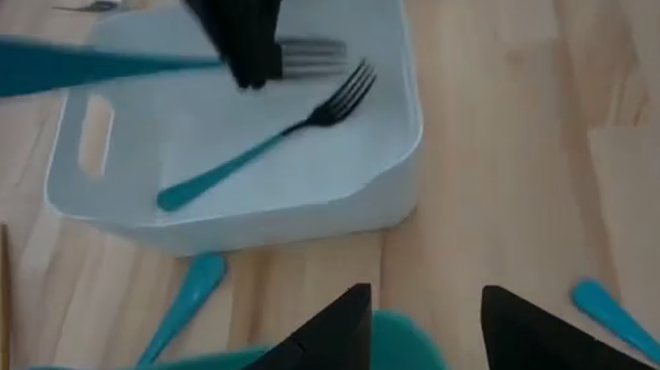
does the gripper's pointing line pass within 2 inches of the blue handle at (594, 301)
Answer yes or no.
Answer: No
Forward gap along the gripper's axis between gripper tips and the blue handle at (594, 301) in inches?
Answer: 4.6 inches
